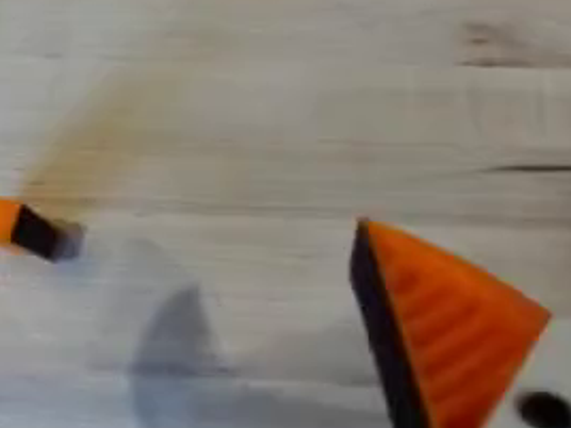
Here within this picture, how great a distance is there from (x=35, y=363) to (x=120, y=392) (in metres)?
0.05

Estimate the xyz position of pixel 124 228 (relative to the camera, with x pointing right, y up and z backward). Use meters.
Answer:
(-0.090, -0.008, -0.432)

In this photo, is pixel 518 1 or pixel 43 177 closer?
pixel 43 177

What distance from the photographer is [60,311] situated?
421mm

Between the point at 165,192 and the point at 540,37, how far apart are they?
0.749 ft

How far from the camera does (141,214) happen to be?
1.424 ft

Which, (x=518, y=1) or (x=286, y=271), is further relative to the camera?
(x=518, y=1)

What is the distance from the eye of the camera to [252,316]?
1.406 ft

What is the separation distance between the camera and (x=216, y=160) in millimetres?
442

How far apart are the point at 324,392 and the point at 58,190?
0.18 meters

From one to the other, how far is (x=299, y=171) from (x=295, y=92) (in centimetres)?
4.6

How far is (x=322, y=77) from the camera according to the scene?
455 mm

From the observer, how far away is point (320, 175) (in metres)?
0.45

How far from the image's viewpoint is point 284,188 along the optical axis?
0.44 m

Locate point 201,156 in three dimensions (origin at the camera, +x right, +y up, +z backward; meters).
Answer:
(-0.048, 0.033, -0.442)

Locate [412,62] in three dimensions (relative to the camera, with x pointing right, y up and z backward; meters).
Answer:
(0.070, 0.086, -0.460)

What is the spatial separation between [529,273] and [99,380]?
0.24m

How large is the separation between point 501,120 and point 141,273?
0.22 meters

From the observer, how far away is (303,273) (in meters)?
0.43

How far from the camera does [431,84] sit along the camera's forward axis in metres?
0.46
